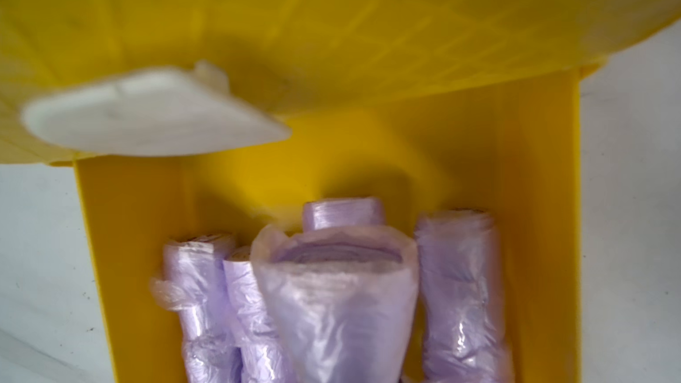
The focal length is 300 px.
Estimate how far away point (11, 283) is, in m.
0.228
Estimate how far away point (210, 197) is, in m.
0.181
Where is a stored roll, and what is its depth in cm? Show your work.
Pixel: (332, 211)
Endpoints: (302, 216), (383, 209)
Size in pixels = √((383 - 302)² + (216 - 209)²) = 81 px
Physical size ≈ 3.9 cm
Distance = focal length · physical size / size in pixels = 300 · 3.9 / 81 = 14.4 cm
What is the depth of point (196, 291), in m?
0.150
